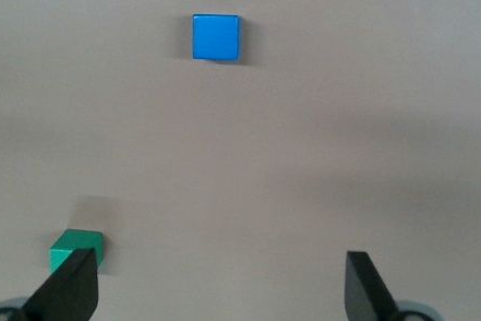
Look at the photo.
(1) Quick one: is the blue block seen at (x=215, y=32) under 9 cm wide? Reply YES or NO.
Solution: YES
